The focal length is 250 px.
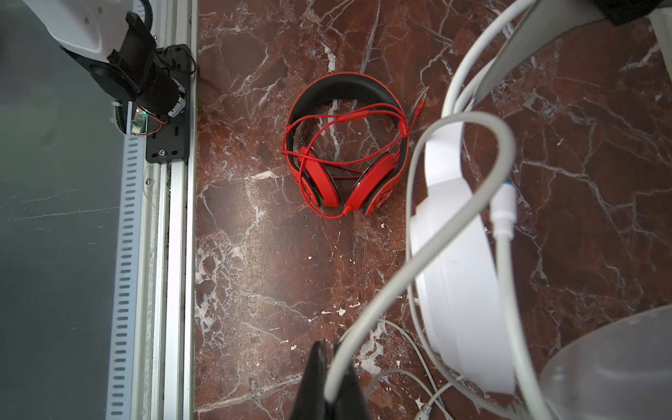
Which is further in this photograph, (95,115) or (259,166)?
(95,115)

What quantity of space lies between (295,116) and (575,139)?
394mm

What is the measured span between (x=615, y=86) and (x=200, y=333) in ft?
2.234

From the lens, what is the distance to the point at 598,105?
1.202 ft

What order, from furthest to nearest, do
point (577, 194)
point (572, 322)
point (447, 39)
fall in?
point (447, 39) → point (577, 194) → point (572, 322)

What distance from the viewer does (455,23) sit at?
0.405 metres

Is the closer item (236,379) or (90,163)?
(236,379)

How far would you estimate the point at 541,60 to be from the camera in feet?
1.259

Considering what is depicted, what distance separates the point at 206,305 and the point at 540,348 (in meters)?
0.453

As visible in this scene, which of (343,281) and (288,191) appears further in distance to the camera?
(288,191)

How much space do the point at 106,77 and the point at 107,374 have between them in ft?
1.281

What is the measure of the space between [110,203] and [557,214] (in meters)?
0.676

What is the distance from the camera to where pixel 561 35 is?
14.8 cm

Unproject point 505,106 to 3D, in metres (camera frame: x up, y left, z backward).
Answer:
(0.142, -0.248, -0.376)

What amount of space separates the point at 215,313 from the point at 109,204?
0.253 m

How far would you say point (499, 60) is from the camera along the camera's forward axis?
146 millimetres

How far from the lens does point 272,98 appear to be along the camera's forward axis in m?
0.409

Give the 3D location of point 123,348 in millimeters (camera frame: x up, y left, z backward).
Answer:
(-195, 321, -357)

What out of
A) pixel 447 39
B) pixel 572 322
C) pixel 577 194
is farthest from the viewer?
pixel 447 39

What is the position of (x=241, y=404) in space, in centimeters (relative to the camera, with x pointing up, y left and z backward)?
(-25.2, 13.0, -33.4)

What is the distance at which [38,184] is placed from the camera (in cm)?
41.3

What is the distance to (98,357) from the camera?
358 mm

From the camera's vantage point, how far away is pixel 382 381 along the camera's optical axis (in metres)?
0.327
